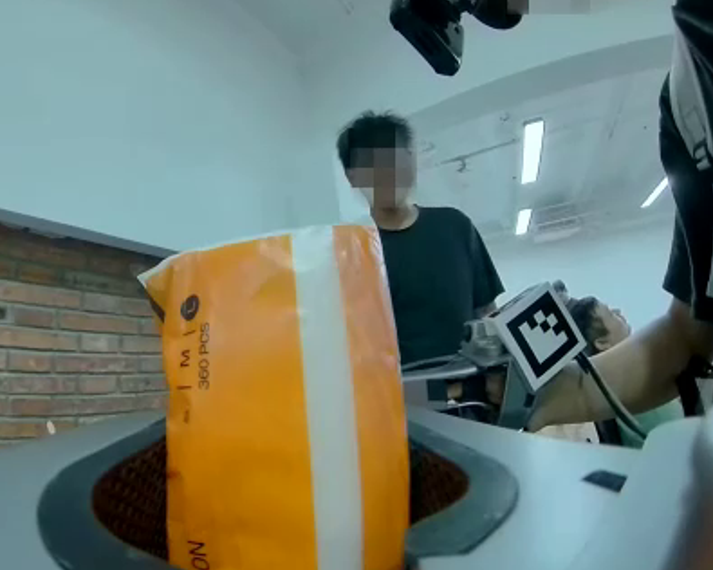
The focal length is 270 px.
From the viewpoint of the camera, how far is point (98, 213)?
472 mm

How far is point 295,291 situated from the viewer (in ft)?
0.269

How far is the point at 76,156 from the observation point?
41.6 centimetres

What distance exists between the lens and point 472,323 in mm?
276

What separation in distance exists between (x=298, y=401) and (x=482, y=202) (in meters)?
4.883

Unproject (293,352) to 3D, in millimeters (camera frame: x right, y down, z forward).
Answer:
(-18, 20, 77)

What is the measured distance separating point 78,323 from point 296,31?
2.201 m

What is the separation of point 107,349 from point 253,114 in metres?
1.163

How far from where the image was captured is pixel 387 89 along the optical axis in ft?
4.214

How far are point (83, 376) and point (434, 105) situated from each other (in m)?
1.716

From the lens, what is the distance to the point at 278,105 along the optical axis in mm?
1275

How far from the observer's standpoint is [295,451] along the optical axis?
0.069 meters

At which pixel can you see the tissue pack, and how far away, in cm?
(284, 439), 7.0 cm

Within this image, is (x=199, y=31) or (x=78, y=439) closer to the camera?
(x=78, y=439)

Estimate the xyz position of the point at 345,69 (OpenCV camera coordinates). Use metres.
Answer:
(0.003, -1.323, 1.427)

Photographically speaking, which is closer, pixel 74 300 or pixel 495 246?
pixel 74 300

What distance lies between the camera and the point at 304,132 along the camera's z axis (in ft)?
4.762

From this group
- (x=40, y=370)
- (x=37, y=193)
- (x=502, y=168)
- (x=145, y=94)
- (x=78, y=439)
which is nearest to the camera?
(x=78, y=439)
